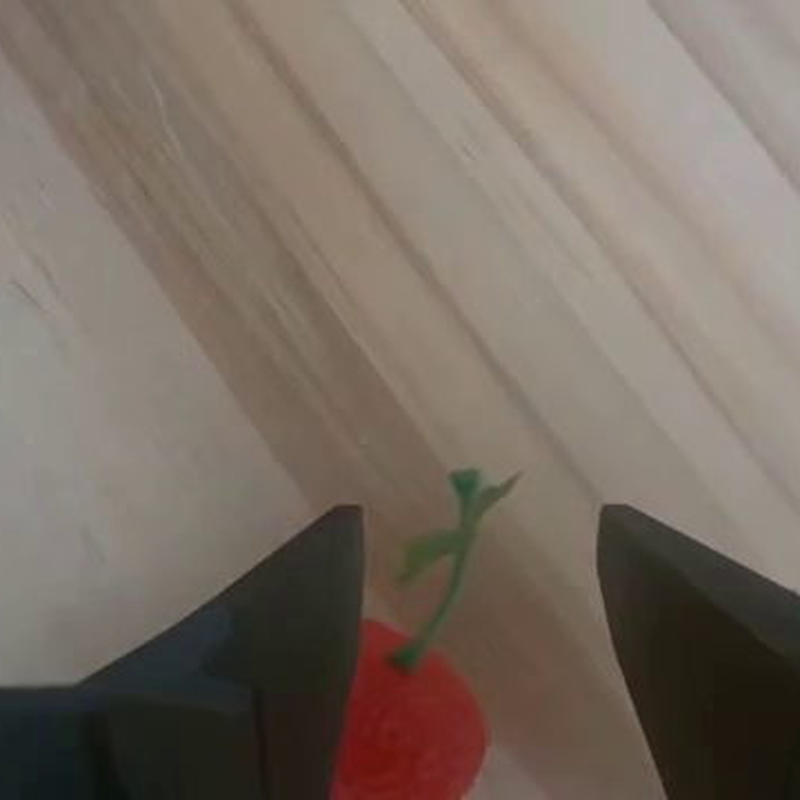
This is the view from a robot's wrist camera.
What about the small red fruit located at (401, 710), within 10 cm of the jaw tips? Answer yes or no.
Yes.
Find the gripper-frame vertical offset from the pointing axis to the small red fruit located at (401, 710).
Down 4.6 cm.
